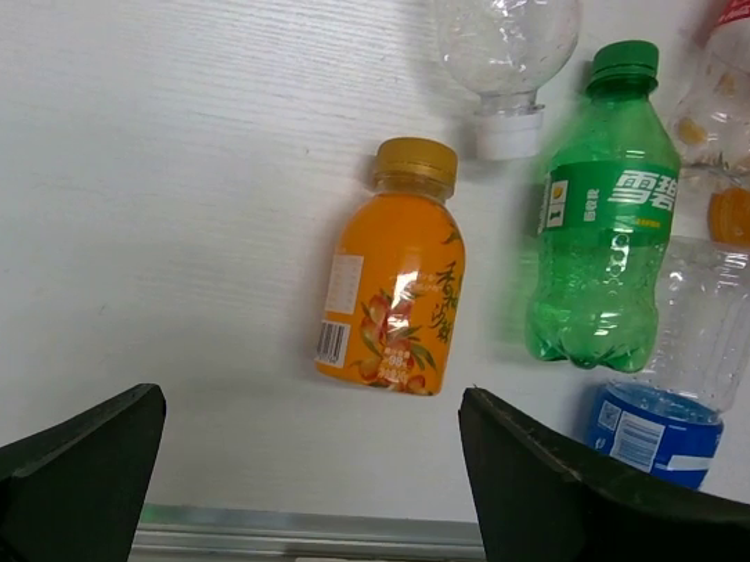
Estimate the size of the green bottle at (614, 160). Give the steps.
True size ≈ 15.8 cm
Endpoints: (585, 367), (632, 41)
Apparent size = sqrt((632 - 585)^2 + (367 - 41)^2) = 329 px
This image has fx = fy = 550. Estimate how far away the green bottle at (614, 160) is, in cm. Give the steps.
Depth = focal length * true size / apparent size = 550 * 15.8 / 329 = 26.4 cm
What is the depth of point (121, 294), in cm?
28.3
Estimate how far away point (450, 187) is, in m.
0.26
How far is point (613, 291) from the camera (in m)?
0.26
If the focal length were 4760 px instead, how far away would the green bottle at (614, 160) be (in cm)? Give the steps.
Depth = focal length * true size / apparent size = 4760 * 15.8 / 329 = 228.6 cm
